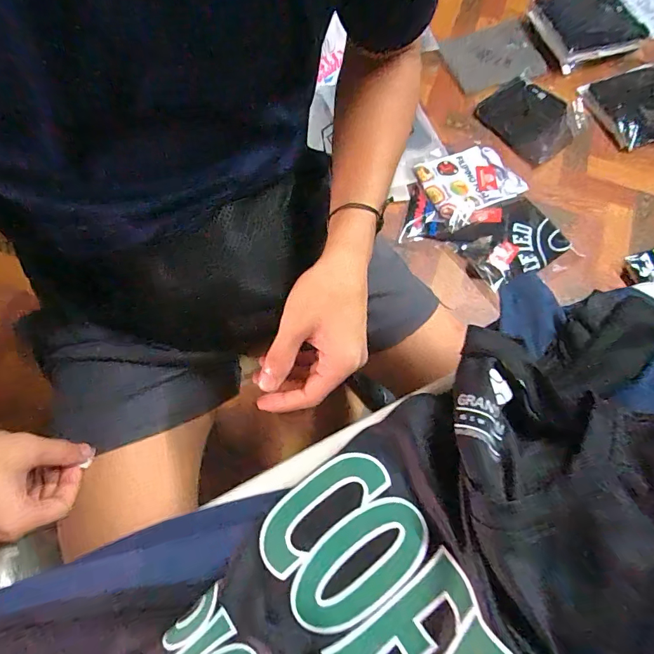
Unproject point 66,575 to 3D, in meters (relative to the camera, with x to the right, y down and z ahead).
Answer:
(-0.168, 0.160, 0.267)

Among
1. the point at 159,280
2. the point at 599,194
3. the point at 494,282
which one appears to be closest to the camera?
the point at 159,280

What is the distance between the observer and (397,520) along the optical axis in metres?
0.260

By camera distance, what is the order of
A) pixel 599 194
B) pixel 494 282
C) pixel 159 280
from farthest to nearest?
pixel 599 194, pixel 494 282, pixel 159 280

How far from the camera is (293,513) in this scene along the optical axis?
266mm

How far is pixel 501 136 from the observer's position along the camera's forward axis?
3.971ft

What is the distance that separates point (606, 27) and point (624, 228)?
801mm

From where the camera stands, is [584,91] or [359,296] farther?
[584,91]

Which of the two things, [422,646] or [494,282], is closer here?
[422,646]

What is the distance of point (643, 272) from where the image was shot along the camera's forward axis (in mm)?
1037

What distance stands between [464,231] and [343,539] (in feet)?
3.181

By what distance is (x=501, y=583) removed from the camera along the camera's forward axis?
0.220 meters

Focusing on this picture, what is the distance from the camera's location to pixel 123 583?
0.260 metres

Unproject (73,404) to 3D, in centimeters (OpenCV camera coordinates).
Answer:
(-25.9, 8.0, 42.4)

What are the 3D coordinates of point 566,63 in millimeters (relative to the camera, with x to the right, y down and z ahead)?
(761, -840, 1321)

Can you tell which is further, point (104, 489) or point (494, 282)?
point (494, 282)

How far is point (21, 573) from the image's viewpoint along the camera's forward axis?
1.314 ft

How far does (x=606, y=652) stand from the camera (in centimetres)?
21.9

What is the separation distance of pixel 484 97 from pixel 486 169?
0.285 metres

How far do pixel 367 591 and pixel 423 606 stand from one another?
33mm

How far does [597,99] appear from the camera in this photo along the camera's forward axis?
48.84 inches

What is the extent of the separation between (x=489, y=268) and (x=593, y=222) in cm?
37.0

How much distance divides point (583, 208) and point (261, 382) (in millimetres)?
1197
